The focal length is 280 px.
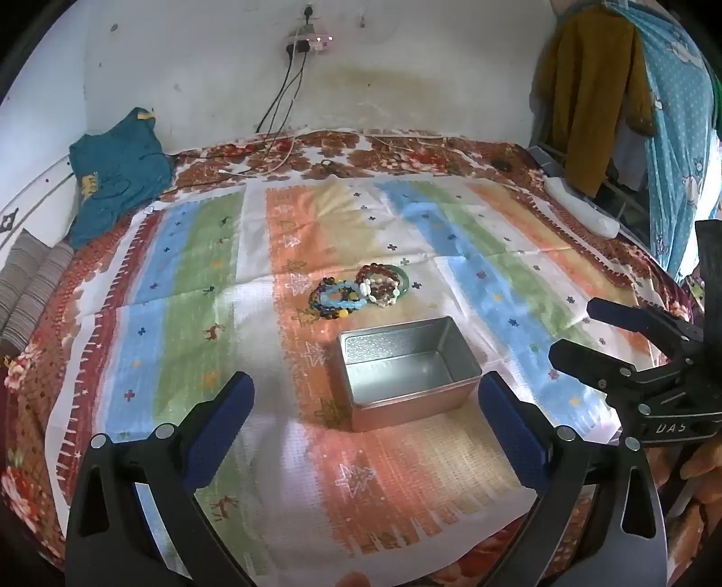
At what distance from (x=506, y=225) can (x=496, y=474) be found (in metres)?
0.648

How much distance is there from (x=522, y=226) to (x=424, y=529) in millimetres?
775

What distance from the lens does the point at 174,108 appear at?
0.679 metres

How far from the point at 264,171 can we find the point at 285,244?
414mm

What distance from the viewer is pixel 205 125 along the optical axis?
0.779m

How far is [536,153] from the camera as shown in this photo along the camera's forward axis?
3.499 feet

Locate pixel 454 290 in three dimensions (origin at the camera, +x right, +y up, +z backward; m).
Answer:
(0.150, 0.013, -0.455)

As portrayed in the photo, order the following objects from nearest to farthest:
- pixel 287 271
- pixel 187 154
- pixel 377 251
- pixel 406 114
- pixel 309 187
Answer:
1. pixel 287 271
2. pixel 377 251
3. pixel 309 187
4. pixel 187 154
5. pixel 406 114

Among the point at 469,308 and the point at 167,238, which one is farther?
the point at 167,238

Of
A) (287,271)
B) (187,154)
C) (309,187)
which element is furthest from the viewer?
(187,154)

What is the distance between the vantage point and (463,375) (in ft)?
0.990

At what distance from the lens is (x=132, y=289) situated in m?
0.380

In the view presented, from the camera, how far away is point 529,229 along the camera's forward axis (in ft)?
2.260

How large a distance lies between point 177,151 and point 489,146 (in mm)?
1346

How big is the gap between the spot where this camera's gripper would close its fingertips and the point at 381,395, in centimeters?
19.5

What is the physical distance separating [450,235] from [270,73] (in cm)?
87.7

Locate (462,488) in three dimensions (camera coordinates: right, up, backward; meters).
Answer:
(0.098, -0.194, -0.221)

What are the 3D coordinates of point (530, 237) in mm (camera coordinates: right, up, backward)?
(452, 166, -653)

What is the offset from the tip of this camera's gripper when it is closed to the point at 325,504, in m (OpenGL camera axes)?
(-0.037, -0.159, -0.075)

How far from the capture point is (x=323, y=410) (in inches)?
11.35

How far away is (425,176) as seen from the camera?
2.791ft

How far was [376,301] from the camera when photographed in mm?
424

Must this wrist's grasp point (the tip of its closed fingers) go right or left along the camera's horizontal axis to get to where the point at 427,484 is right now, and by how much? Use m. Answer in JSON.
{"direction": "right", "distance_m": 0.062}

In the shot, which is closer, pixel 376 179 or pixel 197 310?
pixel 197 310

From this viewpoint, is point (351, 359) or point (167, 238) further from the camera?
point (167, 238)

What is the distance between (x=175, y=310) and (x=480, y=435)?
1.498 ft

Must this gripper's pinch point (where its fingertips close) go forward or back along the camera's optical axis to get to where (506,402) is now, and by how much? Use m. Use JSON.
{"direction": "back", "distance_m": 0.046}
